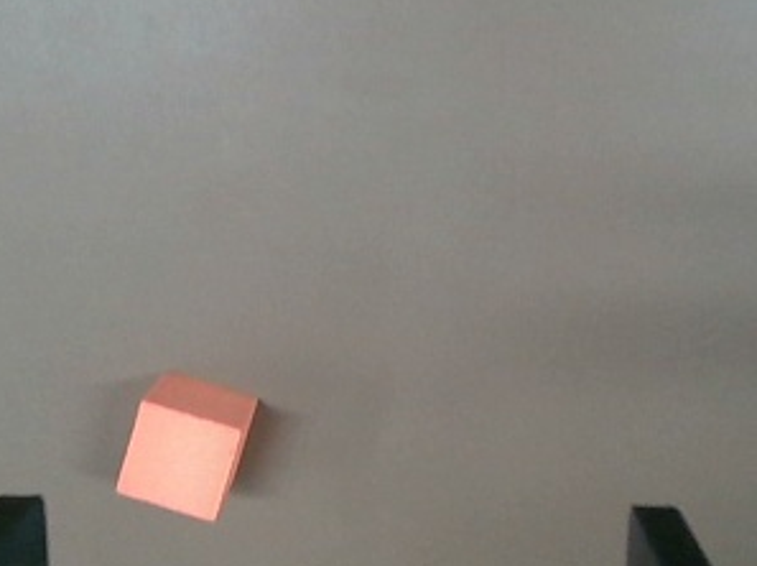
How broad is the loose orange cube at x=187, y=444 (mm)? Approximately 68 mm.
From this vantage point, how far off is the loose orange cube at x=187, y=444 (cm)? The camera is 58.2 cm from the loose orange cube at x=187, y=444.
